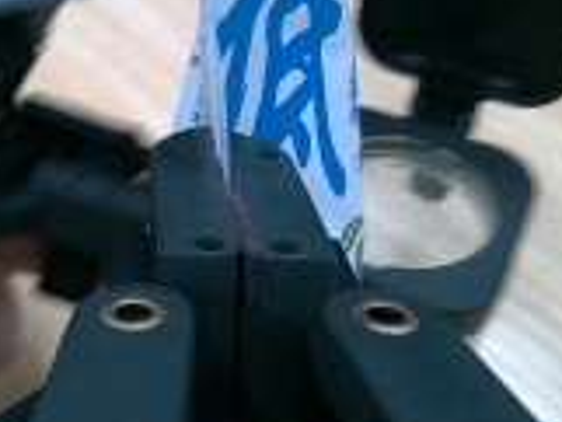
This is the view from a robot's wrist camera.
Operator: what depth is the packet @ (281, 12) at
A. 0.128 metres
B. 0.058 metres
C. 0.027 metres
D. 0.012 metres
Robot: A. 0.128 metres
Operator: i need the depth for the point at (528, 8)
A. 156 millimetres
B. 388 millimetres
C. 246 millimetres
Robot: C. 246 millimetres
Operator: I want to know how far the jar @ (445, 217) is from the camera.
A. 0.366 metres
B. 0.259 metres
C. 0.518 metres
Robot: B. 0.259 metres
